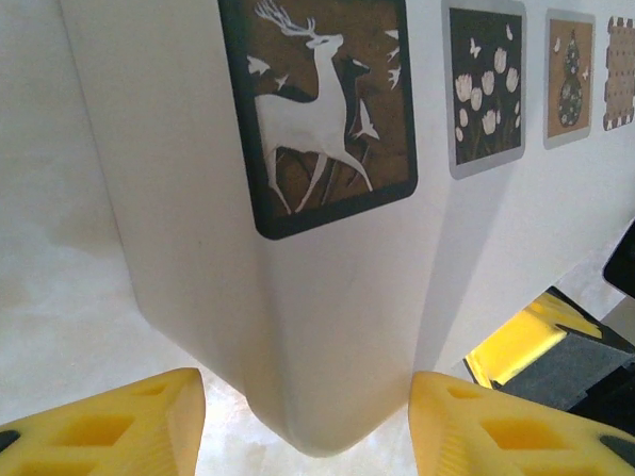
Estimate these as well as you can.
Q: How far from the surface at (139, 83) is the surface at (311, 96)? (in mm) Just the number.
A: 43
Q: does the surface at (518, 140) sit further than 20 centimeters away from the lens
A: No
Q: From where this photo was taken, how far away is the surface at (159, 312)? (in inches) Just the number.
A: 4.8
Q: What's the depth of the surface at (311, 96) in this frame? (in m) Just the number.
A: 0.069
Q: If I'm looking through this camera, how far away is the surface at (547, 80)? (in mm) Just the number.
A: 125
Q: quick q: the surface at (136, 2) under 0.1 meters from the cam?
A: Yes
